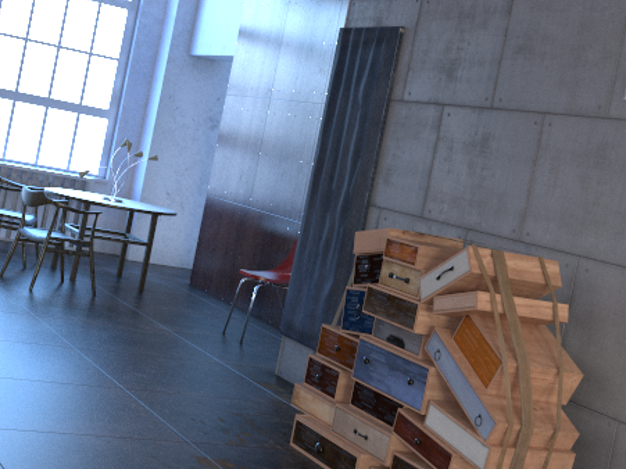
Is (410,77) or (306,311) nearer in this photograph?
(410,77)

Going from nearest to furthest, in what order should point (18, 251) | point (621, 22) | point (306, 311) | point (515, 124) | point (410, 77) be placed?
point (621, 22)
point (515, 124)
point (410, 77)
point (306, 311)
point (18, 251)

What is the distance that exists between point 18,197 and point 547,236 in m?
8.86

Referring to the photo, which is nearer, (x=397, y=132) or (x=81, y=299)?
(x=397, y=132)

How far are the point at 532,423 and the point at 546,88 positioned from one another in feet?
6.55

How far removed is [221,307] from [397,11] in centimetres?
461

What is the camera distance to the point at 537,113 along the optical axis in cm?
655

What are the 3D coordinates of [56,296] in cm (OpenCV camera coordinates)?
(-217, 52, 1048)

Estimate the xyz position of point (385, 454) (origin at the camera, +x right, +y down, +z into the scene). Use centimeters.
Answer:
(35, 106, 597)

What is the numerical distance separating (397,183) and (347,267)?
70cm

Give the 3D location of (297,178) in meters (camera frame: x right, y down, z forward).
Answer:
(-0.14, -0.52, 11.28)

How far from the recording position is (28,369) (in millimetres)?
7353

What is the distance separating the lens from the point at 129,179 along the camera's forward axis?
14707 mm

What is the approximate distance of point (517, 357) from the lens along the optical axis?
5.42 m

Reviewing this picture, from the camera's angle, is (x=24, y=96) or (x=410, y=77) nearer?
(x=410, y=77)

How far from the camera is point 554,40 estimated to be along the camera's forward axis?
21.3ft

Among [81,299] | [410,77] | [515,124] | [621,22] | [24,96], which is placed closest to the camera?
[621,22]

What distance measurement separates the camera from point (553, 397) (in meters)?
5.62

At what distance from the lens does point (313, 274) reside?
8465mm

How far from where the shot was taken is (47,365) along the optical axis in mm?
7581

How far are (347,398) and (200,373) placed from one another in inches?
72.9

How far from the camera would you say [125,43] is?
14555 millimetres

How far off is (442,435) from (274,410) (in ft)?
6.98
